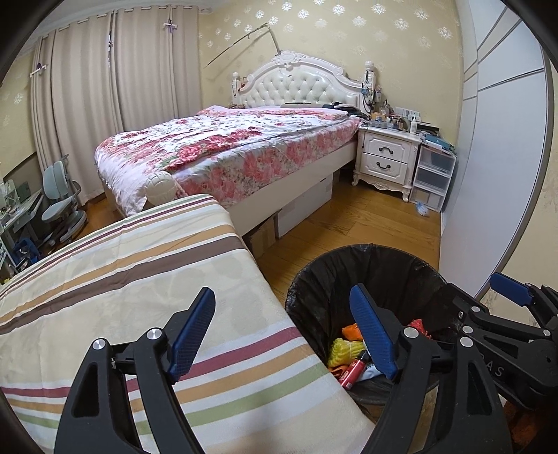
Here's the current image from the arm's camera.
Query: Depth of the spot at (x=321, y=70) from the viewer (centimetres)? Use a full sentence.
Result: The distance between the lens and the spot at (x=321, y=70) is 169.8 centimetres.
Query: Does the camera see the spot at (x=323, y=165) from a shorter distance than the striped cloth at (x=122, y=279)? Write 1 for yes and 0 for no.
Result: 0
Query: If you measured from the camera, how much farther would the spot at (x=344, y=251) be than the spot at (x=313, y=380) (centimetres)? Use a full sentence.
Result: The range offset of the spot at (x=344, y=251) beyond the spot at (x=313, y=380) is 21.7 centimetres.
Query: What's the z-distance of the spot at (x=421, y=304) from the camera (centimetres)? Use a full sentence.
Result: In camera coordinates, the spot at (x=421, y=304) has a depth of 30.3 centimetres.
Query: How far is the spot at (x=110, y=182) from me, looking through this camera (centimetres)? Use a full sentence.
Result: From the lens, the spot at (x=110, y=182) is about 75.9 centimetres away.
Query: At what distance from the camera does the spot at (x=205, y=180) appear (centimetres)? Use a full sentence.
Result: From where the picture was taken, the spot at (x=205, y=180) is about 64.6 centimetres away.
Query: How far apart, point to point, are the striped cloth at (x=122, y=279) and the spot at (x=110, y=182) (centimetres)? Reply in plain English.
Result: Straight-line distance, the striped cloth at (x=122, y=279) to the spot at (x=110, y=182): 88.5 centimetres.
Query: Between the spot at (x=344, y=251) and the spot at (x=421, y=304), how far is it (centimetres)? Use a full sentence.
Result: From the spot at (x=421, y=304) to the spot at (x=344, y=251) it is 17.4 centimetres.
